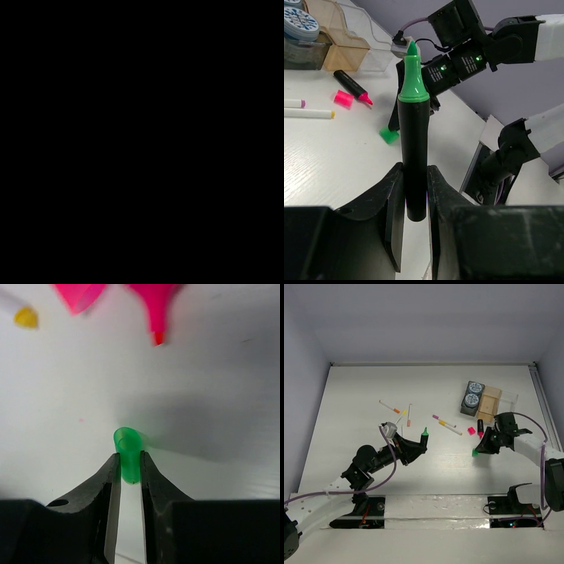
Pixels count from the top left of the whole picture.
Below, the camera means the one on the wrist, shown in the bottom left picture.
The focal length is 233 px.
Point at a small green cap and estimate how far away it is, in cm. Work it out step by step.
Pixel: (127, 454)
Edge pixels: (124, 427), (137, 483)
Size in the image = √((137 - 124)² + (483 - 427)²) = 57 px
Physical size ≈ 3.8 cm
Distance = focal length · physical size / size in the image = 233 · 3.8 / 57 = 15.5 cm
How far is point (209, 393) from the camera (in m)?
0.12
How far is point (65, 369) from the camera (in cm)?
15.6
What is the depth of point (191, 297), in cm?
9.8
